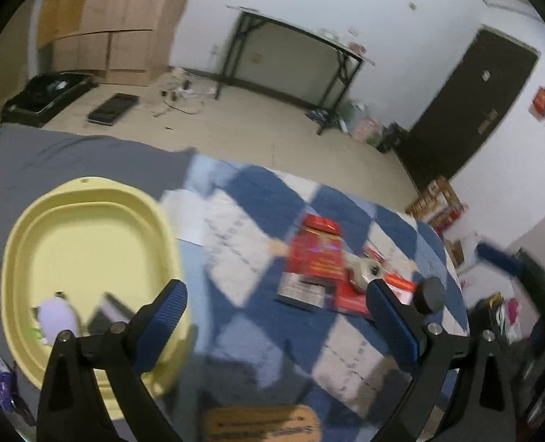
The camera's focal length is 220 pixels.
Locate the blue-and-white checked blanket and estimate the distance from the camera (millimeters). [263, 198], 342 millimetres
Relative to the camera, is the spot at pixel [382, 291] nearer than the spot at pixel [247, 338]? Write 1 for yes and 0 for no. 1
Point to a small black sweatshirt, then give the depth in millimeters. Not in this picture
